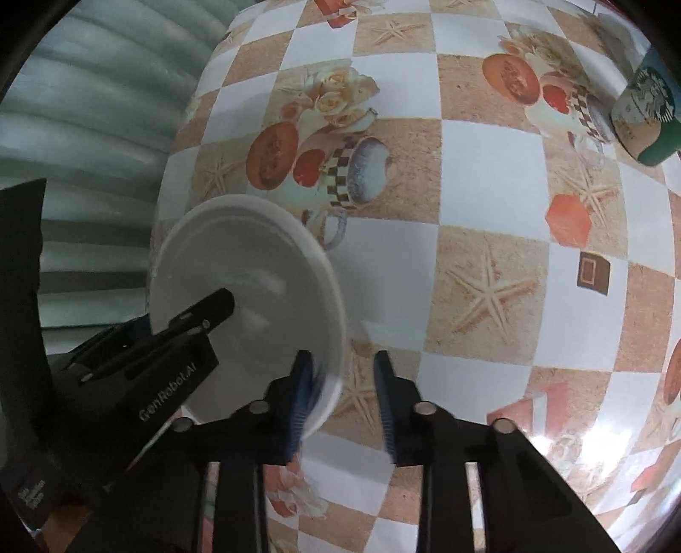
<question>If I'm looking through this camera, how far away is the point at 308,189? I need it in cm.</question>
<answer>15.8 cm</answer>
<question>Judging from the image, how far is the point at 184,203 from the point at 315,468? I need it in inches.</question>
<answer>9.7 in</answer>
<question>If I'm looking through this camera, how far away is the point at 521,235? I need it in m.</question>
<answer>0.114 m</answer>
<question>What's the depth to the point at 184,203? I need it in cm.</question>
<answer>20.3 cm</answer>
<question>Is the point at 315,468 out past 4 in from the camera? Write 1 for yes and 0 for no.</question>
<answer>1</answer>
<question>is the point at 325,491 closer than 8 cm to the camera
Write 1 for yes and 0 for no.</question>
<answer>0</answer>
